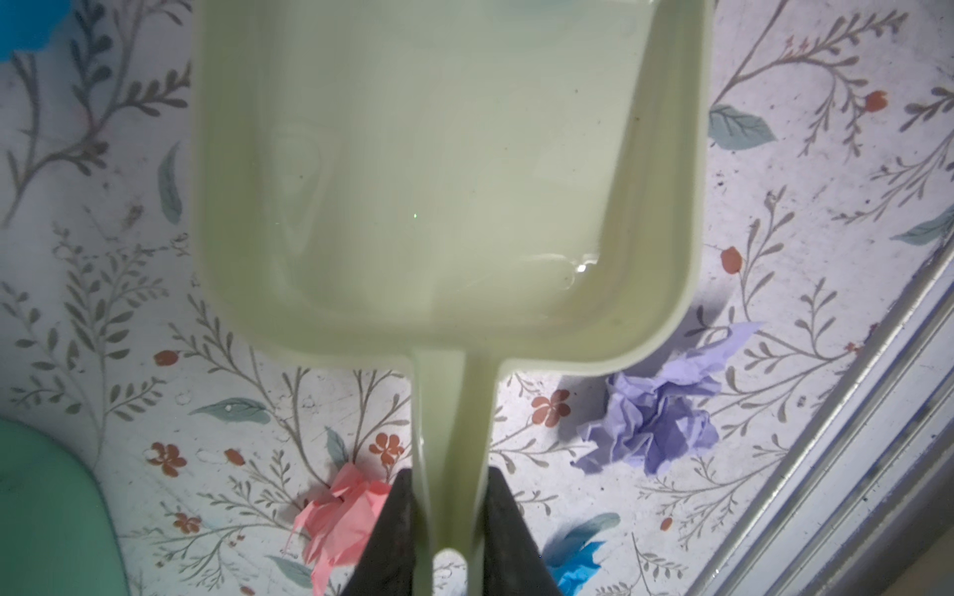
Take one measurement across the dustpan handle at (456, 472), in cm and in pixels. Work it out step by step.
Actual span ≈ 1.7 cm
Edges: (414, 472), (486, 472)
Apparent span = 486 - 414 = 72 px
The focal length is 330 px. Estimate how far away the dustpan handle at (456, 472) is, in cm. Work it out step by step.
Distance from the camera = focal length × actual span / apparent span = 330 × 1.7 / 72 = 7.8 cm
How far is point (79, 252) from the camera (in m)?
0.117
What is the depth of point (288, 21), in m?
0.094
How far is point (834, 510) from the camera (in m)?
0.172
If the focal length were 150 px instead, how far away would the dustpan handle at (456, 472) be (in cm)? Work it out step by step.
Distance from the camera = focal length × actual span / apparent span = 150 × 1.7 / 72 = 3.5 cm
